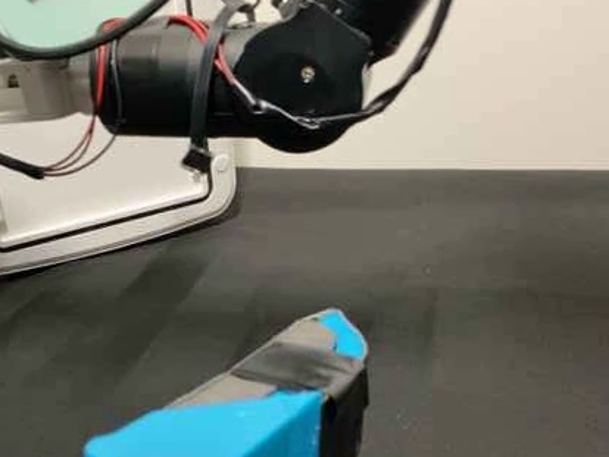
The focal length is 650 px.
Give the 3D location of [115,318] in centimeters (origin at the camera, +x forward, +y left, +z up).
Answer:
(46.8, 13.8, -6.6)

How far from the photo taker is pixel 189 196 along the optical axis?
0.605 metres

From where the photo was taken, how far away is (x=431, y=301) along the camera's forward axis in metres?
0.474

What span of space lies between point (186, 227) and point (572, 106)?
1.290ft

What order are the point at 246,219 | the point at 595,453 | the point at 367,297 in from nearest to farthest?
1. the point at 595,453
2. the point at 367,297
3. the point at 246,219

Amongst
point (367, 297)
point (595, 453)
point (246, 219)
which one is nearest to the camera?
point (595, 453)

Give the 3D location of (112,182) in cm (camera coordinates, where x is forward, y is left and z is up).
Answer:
(56.2, 16.7, 4.0)

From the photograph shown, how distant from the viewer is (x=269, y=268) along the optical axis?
0.536 metres

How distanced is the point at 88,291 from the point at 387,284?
0.234 meters

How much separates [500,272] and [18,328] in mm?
360

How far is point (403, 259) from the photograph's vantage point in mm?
540

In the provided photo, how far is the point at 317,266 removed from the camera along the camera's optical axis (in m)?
0.535

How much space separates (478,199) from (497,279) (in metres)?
0.167

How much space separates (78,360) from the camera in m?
0.417

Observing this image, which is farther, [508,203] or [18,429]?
[508,203]

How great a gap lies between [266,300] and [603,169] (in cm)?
40.9

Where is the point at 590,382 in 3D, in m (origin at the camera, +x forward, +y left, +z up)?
(0.386, -0.159, -0.087)

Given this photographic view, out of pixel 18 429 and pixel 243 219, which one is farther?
pixel 243 219

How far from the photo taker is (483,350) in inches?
16.47

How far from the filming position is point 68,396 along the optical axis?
15.06 inches

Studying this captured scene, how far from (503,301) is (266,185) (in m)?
0.324

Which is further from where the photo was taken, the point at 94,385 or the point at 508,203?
the point at 508,203

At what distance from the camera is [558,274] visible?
0.508 m
